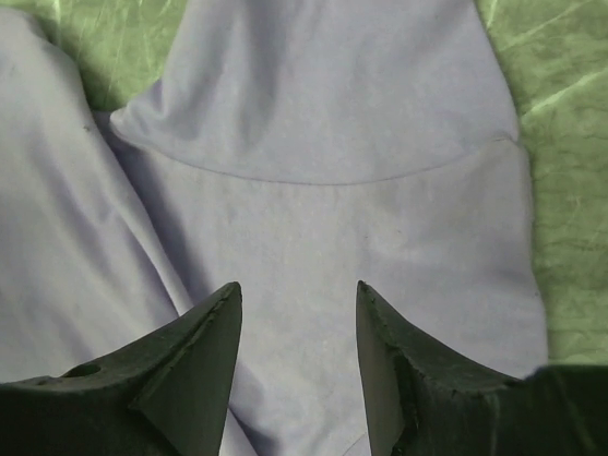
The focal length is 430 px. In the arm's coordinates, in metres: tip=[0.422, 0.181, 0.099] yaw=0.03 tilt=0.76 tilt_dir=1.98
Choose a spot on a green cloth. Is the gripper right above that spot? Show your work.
Green cloth: pixel (571, 40)
Spot straight below the gripper: (357, 248)
Error right in the picture ≈ 0.092 m
Error up in the picture ≈ 0.094 m
Picture right, in the arm's axes = (cos(yaw), sin(yaw)) = (cos(0.03), sin(0.03)) = (1.000, 0.030)
Picture up, in the arm's axes = (-sin(yaw), cos(yaw)) = (-0.030, 1.000)
Move = error right × picture right + error up × picture up = 0.092 × (1.000, 0.030) + 0.094 × (-0.030, 1.000) = (0.089, 0.097) m
Target = tip + move = (0.422, 0.181) + (0.089, 0.097) = (0.511, 0.278) m
Length of the move = √(0.089² + 0.097²) = 0.132 m
Lined up (within 0.02 m)? 0.132 ≥ 0.02, so no
